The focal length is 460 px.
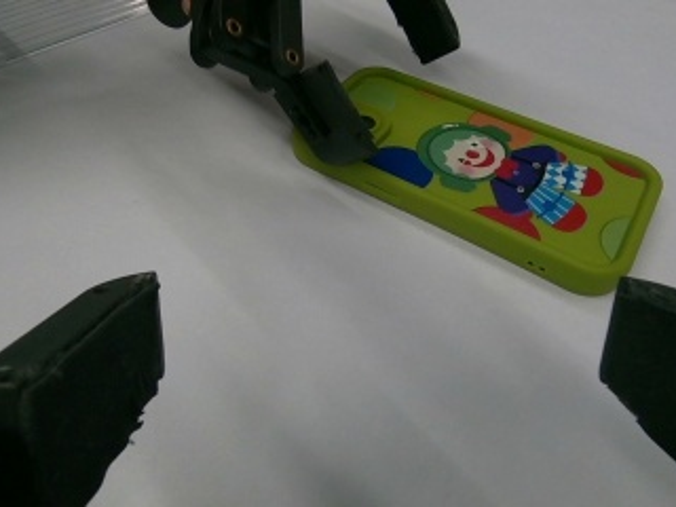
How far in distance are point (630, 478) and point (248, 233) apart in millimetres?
153

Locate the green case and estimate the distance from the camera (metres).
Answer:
(510, 180), 0.191 metres

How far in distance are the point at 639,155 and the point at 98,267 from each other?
24.6 centimetres

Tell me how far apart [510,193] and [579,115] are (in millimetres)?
88

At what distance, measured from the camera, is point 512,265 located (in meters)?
0.177

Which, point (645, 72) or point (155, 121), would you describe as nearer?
point (155, 121)

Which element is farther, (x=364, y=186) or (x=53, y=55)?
(x=53, y=55)

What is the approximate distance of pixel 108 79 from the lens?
0.266 m

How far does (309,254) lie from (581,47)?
226 mm

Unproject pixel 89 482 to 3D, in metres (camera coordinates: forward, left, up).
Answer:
(0.066, 0.036, -0.033)

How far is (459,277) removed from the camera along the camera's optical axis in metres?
0.174

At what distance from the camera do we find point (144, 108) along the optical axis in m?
0.247

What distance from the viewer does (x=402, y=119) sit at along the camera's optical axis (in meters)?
0.217

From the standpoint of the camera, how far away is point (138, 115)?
0.243m

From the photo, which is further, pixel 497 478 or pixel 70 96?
pixel 70 96

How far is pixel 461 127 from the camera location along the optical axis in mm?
213

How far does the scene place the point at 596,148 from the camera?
200 millimetres

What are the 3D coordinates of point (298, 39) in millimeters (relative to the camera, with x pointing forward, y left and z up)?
(165, 14, 77)
